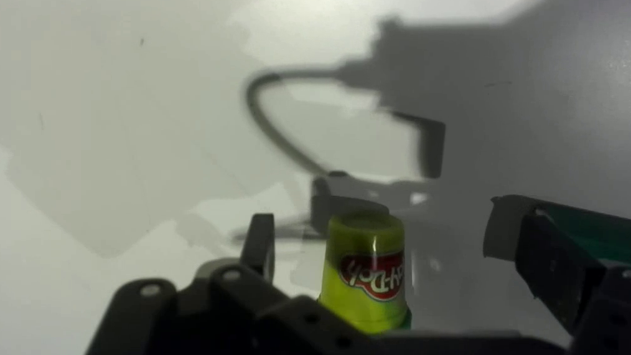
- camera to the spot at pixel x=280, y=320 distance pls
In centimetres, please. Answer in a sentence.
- The spot at pixel x=280, y=320 sits 9.1 cm from the camera.
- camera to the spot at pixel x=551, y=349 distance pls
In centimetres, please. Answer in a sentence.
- The spot at pixel x=551, y=349 sits 9.1 cm from the camera.
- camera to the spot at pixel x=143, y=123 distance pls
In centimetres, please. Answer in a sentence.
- The spot at pixel x=143, y=123 sits 25.1 cm from the camera.
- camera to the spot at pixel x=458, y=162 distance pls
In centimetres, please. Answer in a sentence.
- The spot at pixel x=458, y=162 sits 23.0 cm from the camera.
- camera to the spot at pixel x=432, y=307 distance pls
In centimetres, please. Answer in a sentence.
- The spot at pixel x=432, y=307 sits 26.4 cm from the camera.
